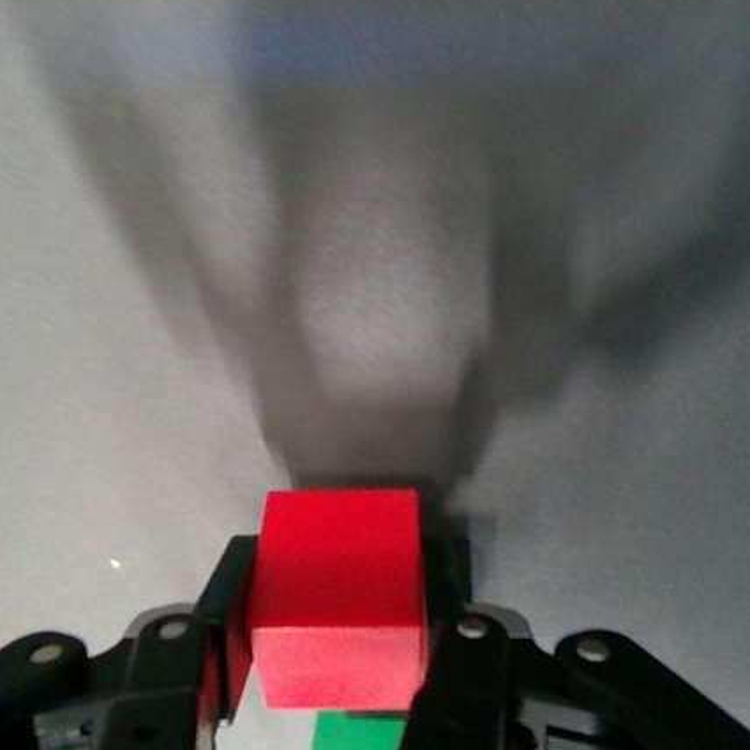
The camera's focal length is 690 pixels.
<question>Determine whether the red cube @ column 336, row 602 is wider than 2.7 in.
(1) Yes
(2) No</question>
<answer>2</answer>
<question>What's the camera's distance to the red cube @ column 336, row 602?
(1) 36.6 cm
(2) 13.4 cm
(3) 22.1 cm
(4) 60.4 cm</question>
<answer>2</answer>
